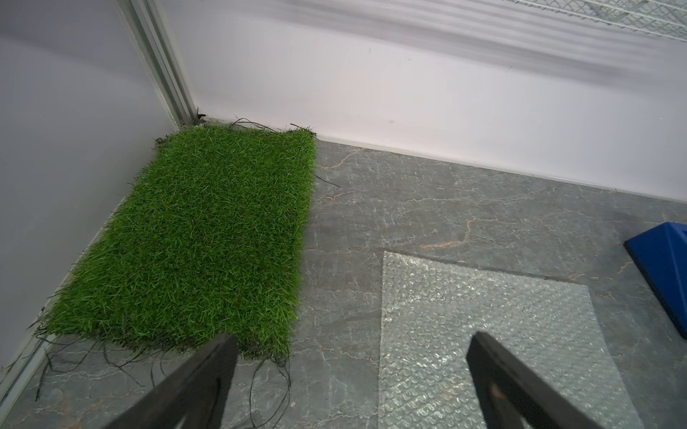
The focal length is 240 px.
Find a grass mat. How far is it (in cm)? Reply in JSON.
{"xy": [193, 230], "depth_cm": 30.2}
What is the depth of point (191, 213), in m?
0.313
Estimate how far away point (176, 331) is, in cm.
24.1
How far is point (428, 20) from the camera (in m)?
0.348
